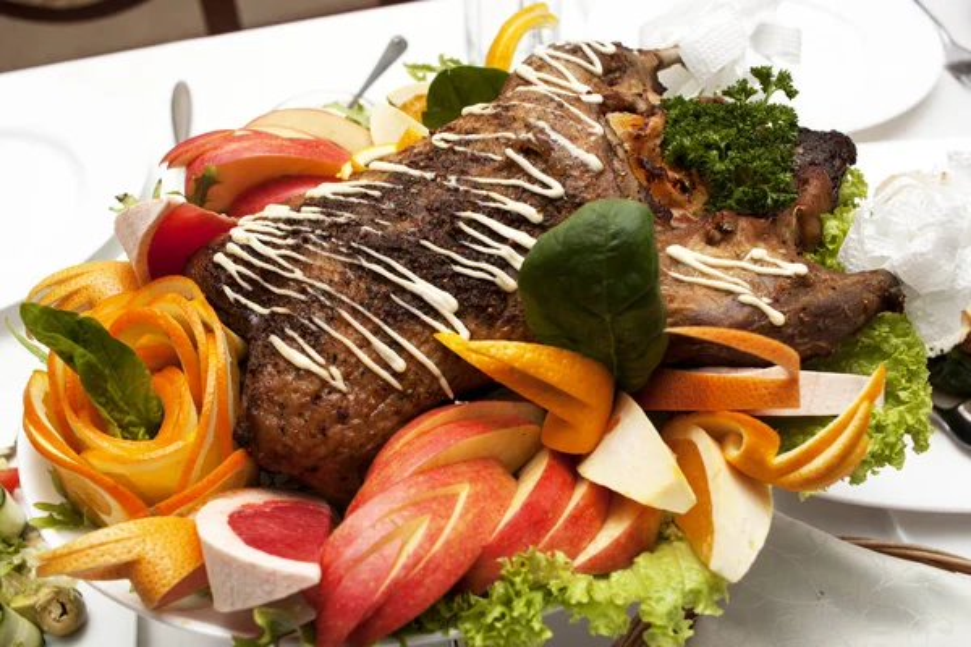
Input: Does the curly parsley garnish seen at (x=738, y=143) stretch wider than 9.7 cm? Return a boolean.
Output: false
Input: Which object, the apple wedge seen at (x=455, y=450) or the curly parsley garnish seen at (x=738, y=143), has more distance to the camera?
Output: the curly parsley garnish
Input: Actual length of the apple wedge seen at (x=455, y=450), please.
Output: 8.0 cm
